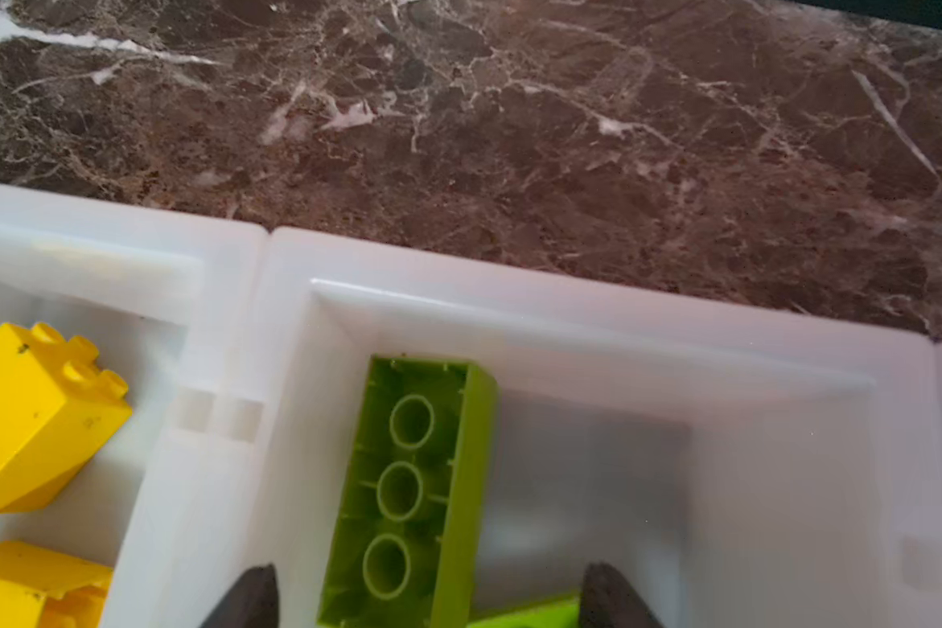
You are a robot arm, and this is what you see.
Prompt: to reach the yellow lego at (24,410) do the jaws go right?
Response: No.

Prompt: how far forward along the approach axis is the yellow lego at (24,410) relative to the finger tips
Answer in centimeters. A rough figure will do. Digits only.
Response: 6

